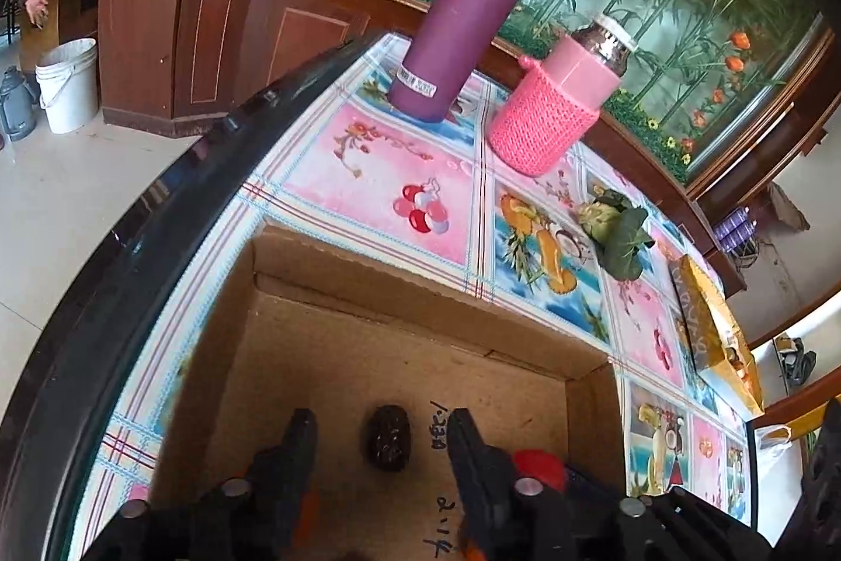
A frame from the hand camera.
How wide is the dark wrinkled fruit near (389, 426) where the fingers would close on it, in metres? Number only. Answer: 0.02
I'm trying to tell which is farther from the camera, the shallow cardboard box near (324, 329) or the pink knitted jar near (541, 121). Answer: pink knitted jar
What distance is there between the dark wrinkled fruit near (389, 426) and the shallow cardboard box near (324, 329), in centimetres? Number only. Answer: 5
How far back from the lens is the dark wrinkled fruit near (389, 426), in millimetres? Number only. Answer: 145
